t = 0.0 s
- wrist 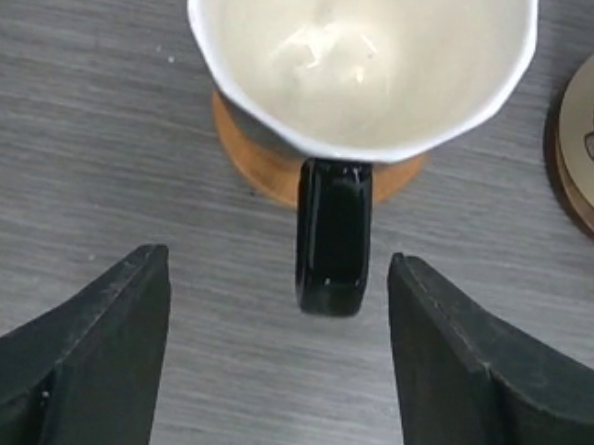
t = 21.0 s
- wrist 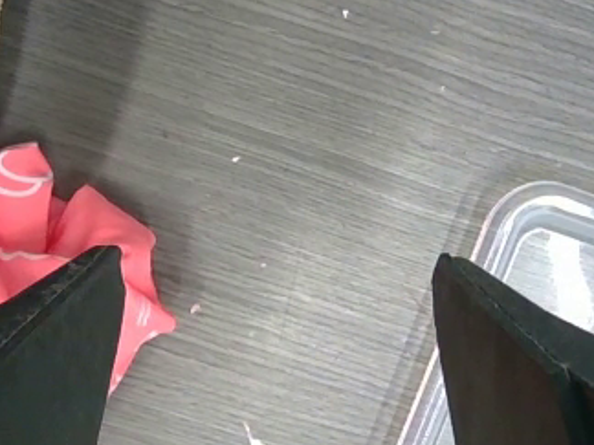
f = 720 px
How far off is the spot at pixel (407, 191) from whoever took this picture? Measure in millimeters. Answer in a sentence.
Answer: Its depth is about 297mm.
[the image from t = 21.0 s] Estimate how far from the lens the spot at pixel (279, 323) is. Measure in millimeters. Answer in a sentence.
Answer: I'd say 306mm.
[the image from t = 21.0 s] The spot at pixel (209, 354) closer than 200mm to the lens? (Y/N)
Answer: N.
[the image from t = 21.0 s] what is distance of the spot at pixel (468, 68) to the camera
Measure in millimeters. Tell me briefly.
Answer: Roughly 288mm from the viewpoint.
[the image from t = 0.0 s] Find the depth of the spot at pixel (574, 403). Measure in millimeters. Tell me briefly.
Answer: Maybe 74mm.
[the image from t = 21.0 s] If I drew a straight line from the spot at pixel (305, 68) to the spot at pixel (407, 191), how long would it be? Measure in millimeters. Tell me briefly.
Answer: Estimated: 65mm.
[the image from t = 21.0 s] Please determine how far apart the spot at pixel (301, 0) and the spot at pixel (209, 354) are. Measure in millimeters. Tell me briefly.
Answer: Approximately 151mm.
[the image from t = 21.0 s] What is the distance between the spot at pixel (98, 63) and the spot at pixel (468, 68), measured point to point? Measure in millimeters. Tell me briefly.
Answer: About 149mm apart.
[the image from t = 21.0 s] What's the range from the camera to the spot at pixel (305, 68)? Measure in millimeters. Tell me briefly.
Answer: Approximately 286mm.
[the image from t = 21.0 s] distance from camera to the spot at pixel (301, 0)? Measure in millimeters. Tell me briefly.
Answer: Approximately 281mm.
